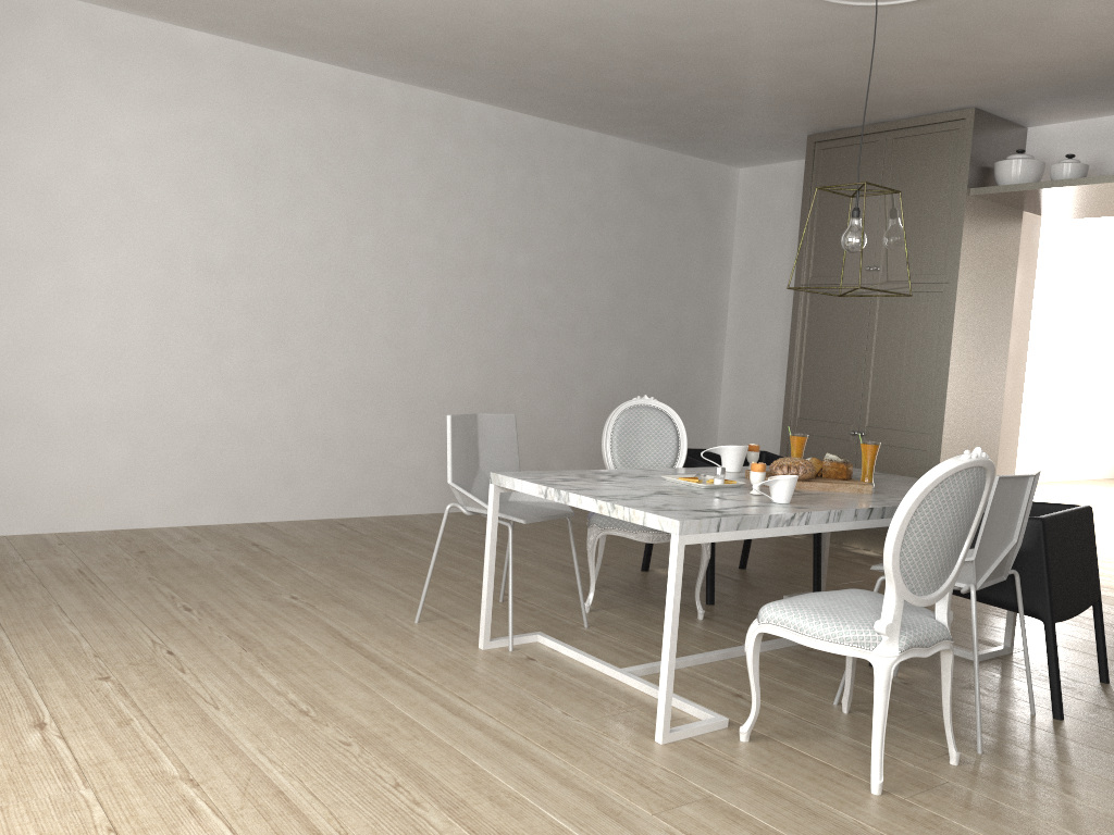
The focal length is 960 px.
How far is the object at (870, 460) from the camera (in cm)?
341.5
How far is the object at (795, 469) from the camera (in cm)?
329.0
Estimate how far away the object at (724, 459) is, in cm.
363.0
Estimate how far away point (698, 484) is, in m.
3.21
